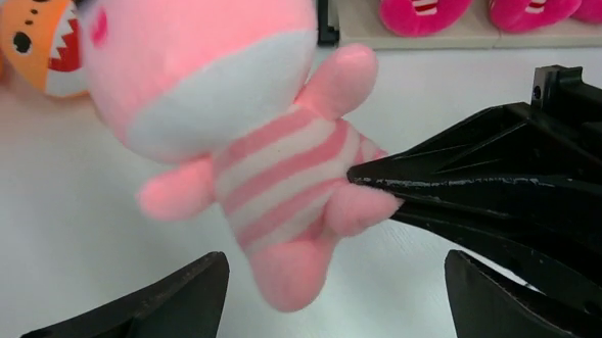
fingertip-to-orange toothy shark located at 39,37 distance: 43.2 centimeters
lateral correction for the pale pink striped toy located at 239,138: left
the pale pink striped toy located at 239,138 distance along gripper axis: 5.6 centimeters
